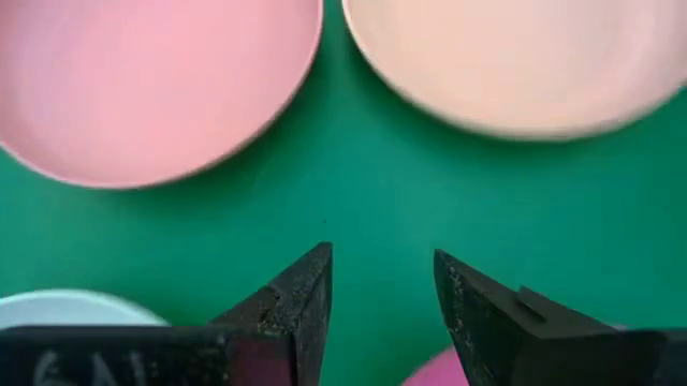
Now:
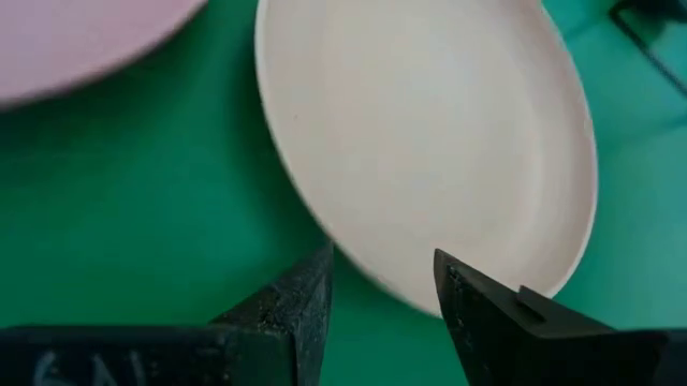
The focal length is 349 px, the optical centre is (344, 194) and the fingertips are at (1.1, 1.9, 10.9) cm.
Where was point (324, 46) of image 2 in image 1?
[402, 8]
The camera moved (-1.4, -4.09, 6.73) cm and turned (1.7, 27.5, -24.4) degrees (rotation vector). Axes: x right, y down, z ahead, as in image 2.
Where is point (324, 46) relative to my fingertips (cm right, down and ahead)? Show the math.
Same point in image 1: (402, 8)
Lens distortion: small, but the parallax is too slight for a reliable depth
Estimated depth ~ 14.8 cm
Right of the camera = (x - centre x) * depth / focal length = (324 - 344) * 14.8 / 349 = -0.8 cm
Down from the camera = (y - centre y) * depth / focal length = (46 - 194) * 14.8 / 349 = -6.3 cm
Offset = (right, down, depth) - fingertips = (-0.8, -6.3, 14.8) - (1.1, 1.9, 10.9) = (-1.9, -8.2, 3.9) cm
Between the fingers? no
